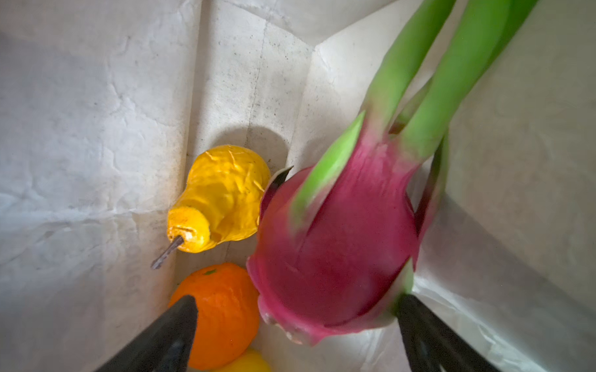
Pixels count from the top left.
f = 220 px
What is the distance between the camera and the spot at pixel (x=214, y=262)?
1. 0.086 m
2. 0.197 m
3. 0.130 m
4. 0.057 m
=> 2. 0.197 m
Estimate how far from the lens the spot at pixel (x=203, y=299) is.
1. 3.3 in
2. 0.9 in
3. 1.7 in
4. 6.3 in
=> 4. 6.3 in
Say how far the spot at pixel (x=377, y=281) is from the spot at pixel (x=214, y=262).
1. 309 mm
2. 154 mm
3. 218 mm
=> 2. 154 mm
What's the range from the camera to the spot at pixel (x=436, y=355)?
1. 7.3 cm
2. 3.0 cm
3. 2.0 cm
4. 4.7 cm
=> 1. 7.3 cm
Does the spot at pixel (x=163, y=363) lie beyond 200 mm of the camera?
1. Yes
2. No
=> 2. No
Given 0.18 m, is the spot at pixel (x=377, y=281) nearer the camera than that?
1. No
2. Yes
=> 2. Yes
